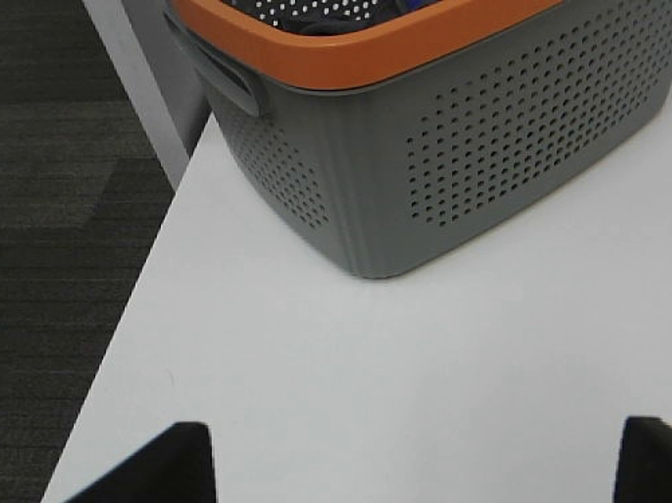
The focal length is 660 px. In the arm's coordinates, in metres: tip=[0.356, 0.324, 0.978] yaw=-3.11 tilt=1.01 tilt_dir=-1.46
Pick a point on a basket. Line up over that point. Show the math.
Basket: at (496, 134)
Where the gripper would land: below the picture
Offset right in the picture ≈ 0.038 m
Offset up in the picture ≈ 0.285 m
Picture right, in the arm's axes = (cos(yaw), sin(yaw)) = (cos(-3.11), sin(-3.11)) = (-1.000, -0.032)
Picture up, in the arm's axes = (-sin(yaw), cos(yaw)) = (0.032, -1.000)
Move = offset right · picture right + offset up · picture up = 0.038 · (-1.000, -0.032) + 0.285 · (0.032, -1.000) = (-0.029, -0.286) m
Goal = tip + move = (0.356, 0.324) + (-0.029, -0.286) = (0.327, 0.038) m
Distance to move = √((-0.029)² + (-0.286)²) = 0.287 m
Already lined up (within 0.02 m)? 0.287 ≥ 0.02, so no
